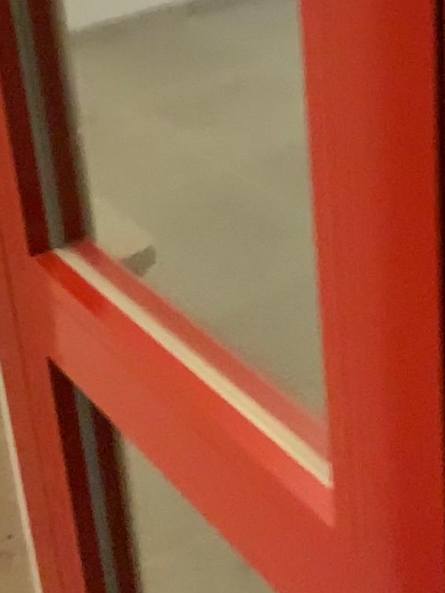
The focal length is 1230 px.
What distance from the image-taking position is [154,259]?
56.4 inches

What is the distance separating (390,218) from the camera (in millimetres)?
508

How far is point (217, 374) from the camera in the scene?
2.66 ft

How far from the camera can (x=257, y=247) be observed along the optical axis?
58.1 inches

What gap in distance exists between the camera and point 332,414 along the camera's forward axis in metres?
0.63

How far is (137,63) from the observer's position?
131 centimetres

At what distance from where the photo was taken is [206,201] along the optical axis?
1.43 meters

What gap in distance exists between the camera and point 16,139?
0.95 m

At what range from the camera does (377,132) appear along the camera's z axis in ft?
1.61
